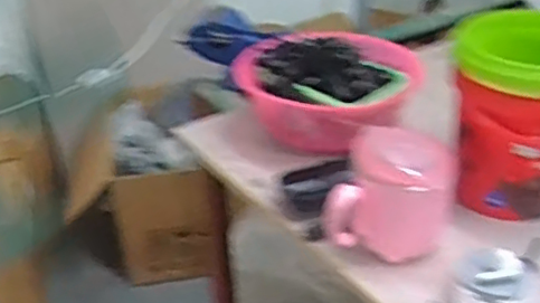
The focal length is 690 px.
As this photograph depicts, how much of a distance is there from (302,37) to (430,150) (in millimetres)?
288

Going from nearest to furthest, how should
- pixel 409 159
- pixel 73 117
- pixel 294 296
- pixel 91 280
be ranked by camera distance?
pixel 409 159
pixel 294 296
pixel 91 280
pixel 73 117

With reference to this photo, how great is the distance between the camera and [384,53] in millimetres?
788

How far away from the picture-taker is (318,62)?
2.475 ft

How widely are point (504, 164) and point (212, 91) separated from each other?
0.443m

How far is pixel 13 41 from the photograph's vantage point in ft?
6.151

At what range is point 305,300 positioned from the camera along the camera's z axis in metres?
1.201

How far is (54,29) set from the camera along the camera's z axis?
76.39 inches

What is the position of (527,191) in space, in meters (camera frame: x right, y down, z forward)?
(0.230, 0.036, 0.616)

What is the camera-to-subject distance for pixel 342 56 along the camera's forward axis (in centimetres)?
74.8

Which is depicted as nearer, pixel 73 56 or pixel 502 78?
pixel 502 78

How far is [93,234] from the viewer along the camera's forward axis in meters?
1.671

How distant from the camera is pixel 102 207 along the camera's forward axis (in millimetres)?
1698

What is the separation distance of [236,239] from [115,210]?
1.822 ft

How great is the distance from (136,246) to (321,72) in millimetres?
1027

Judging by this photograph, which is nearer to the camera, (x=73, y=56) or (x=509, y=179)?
(x=509, y=179)

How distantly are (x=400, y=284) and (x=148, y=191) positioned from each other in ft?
3.608

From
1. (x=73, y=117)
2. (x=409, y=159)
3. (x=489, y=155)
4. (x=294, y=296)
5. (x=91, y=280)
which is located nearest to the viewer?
(x=409, y=159)

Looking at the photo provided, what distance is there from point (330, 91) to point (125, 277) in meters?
1.109

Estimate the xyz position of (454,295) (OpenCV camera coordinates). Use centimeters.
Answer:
(14.4, 11.2, 53.6)

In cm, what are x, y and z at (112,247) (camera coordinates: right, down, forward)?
(-38.2, 23.3, 168.2)

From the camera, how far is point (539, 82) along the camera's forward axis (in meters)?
0.559

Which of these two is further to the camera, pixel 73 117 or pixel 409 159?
pixel 73 117
